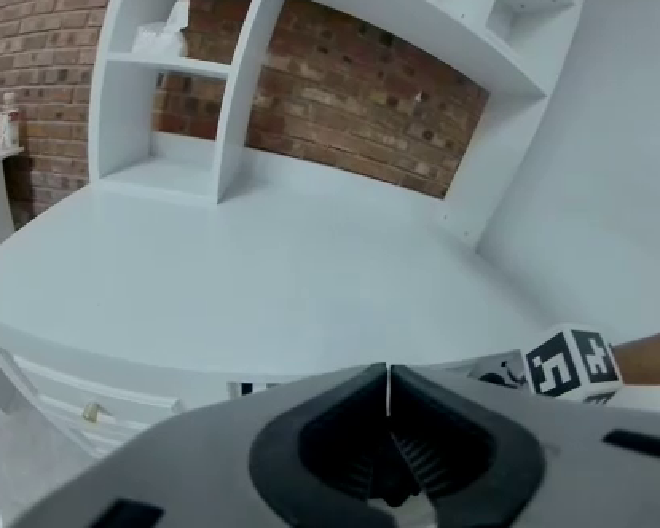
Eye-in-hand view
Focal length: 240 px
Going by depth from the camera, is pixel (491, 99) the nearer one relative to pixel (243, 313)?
no
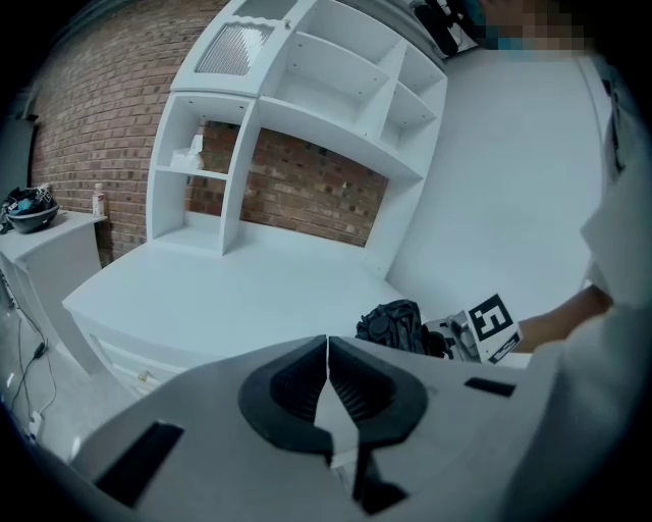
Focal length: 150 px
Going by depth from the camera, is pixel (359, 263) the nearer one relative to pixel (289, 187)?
no
